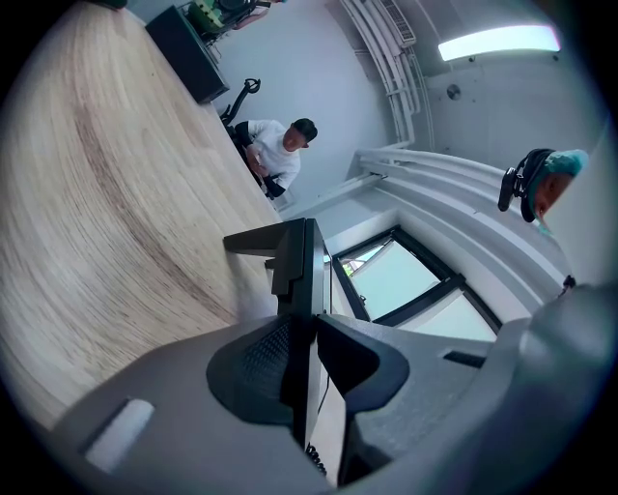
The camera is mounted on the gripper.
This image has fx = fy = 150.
Query: Judging by depth only, is the surface at column 244, row 297 nearer to the viewer than the surface at column 363, row 189? Yes or no?
Result: Yes.
Query: Now determine: the surface at column 242, row 197 or the surface at column 362, row 178, which is farther from the camera?
Result: surface at column 362, row 178
Query: From where this photo was taken, how far away is the surface at column 380, row 255? Measure in m. Number only.
Result: 1.62
Query: Find the depth of the surface at column 443, row 252. Measure in m. Number only.
Result: 0.99
Query: Find the distance between the surface at column 306, row 185 and the camera. Measure in m. Number only.
Result: 2.21
